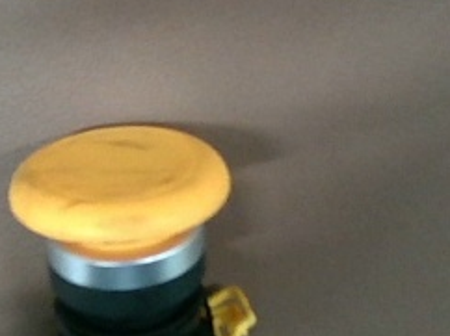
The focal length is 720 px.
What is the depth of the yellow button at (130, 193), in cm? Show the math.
Actual size ≈ 3.7 cm
Edges: (10, 193), (227, 193)
Size in pixels = 227 − 10 = 217 px
Depth = focal length × actual size ÷ size in pixels = 720 × 3.7 ÷ 217 = 12.3 cm
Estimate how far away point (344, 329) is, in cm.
16.2
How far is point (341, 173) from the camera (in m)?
0.149
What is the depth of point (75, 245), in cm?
12.0
